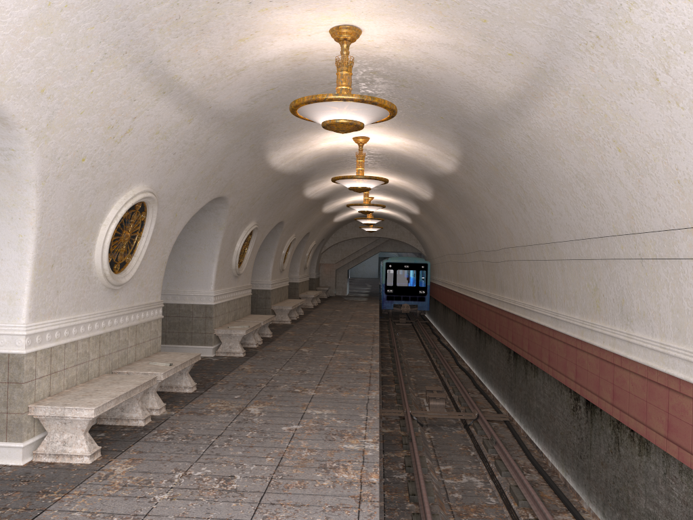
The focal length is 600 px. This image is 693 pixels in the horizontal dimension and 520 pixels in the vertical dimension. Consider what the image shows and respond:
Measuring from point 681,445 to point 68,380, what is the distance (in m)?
5.65

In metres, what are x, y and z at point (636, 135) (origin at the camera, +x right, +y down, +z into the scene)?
(2.22, -0.95, 4.59)

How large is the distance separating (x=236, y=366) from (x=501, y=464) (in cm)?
458

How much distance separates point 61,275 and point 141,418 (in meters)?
1.82

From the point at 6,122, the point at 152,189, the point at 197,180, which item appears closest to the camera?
the point at 6,122

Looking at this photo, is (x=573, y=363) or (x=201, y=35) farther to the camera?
(x=573, y=363)

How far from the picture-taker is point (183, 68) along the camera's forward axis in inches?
214

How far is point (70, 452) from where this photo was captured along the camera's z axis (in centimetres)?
534

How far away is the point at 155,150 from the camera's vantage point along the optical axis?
649cm

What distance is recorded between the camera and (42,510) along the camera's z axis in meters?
4.33

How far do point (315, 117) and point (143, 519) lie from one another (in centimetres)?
358

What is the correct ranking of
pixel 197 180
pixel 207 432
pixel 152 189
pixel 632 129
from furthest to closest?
1. pixel 197 180
2. pixel 152 189
3. pixel 207 432
4. pixel 632 129

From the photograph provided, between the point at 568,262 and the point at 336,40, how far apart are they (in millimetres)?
4092

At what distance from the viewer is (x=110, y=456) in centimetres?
555

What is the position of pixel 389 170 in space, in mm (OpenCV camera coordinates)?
(995, -2061, 13899)

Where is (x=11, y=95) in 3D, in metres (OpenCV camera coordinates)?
(-2.27, -1.11, 4.06)

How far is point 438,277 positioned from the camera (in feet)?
81.7

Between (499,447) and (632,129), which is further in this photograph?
(499,447)

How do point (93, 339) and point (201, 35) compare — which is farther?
point (93, 339)

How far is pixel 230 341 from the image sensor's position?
37.4ft

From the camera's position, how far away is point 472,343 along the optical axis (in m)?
16.5

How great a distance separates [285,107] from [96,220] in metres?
2.91

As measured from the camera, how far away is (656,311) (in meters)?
5.32
